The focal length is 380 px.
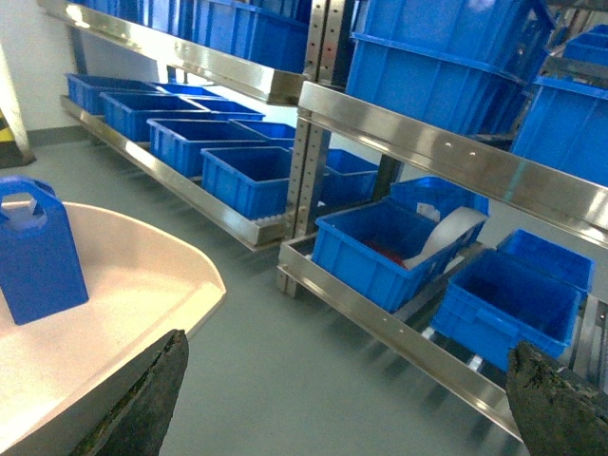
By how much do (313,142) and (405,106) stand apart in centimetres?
44.4

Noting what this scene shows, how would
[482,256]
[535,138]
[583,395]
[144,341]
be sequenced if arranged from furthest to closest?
[482,256] > [535,138] > [144,341] > [583,395]

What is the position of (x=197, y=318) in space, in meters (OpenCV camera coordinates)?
(-0.083, 0.061, 0.276)

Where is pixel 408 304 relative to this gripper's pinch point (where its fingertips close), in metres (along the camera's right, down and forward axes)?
(0.295, 0.196, 1.096)

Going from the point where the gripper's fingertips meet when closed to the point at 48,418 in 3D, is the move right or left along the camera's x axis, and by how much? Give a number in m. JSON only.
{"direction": "left", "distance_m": 0.148}

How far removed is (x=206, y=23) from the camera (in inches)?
52.34

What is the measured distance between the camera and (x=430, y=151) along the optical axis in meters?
0.880

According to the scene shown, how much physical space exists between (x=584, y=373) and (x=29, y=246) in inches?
53.05

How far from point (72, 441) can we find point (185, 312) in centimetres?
22.4

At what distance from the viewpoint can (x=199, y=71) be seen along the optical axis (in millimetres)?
1360

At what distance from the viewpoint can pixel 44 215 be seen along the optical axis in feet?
0.803

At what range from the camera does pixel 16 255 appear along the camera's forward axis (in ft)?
0.779

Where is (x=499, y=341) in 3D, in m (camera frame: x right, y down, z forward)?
(0.510, 0.290, 1.028)

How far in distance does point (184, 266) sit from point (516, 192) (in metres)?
0.726

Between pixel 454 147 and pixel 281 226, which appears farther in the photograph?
pixel 281 226

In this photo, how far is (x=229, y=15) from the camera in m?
1.239

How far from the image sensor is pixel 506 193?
802mm

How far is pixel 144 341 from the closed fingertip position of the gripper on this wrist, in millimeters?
199

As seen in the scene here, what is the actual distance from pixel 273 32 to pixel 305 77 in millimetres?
187

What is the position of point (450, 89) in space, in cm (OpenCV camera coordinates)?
(31.0, -32.4, 84.2)

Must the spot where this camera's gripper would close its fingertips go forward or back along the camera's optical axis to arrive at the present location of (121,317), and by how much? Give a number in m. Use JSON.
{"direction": "forward", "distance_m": 0.174}

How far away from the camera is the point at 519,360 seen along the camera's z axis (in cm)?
9.6

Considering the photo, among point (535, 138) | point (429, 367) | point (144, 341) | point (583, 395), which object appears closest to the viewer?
point (583, 395)

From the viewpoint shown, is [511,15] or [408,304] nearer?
[511,15]

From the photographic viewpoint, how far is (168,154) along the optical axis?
5.915 feet

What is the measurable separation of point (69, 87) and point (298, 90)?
2.011 metres

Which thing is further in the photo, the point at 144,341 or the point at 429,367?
the point at 429,367
